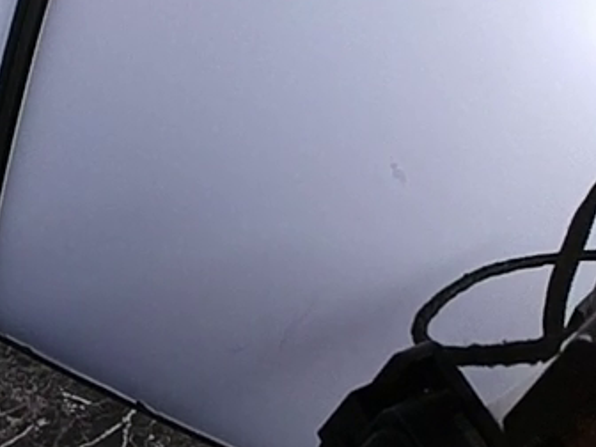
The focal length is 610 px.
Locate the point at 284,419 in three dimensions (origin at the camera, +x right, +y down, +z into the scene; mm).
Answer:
(-15, 260, 783)

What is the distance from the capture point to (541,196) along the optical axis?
67.0 cm

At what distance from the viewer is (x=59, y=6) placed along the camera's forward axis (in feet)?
2.366

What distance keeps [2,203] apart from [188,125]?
305mm

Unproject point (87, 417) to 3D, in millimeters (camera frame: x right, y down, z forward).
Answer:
(-252, 233, 678)

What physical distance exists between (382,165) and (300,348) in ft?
0.818

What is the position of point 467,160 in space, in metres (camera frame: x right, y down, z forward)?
(0.193, -0.073, 0.677)

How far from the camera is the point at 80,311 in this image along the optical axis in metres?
0.803

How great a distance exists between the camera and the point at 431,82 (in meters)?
0.667

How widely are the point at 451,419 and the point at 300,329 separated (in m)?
0.612

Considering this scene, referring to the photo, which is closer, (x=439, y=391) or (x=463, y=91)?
(x=439, y=391)

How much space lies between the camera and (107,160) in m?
0.752

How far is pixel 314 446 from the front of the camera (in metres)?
0.787

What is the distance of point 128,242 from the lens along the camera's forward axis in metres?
0.770

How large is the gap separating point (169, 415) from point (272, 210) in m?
0.332

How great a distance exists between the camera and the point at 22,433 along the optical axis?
605 mm

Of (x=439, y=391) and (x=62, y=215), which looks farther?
(x=62, y=215)

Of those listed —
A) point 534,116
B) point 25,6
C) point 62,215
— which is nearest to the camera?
point 534,116

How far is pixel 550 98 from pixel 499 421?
58.1 centimetres

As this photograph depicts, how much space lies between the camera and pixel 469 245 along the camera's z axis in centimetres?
69.5

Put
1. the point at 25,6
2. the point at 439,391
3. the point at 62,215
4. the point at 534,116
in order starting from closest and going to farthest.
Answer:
the point at 439,391 → the point at 534,116 → the point at 25,6 → the point at 62,215

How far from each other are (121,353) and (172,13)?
18.11 inches

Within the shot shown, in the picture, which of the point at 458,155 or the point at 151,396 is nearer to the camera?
the point at 458,155
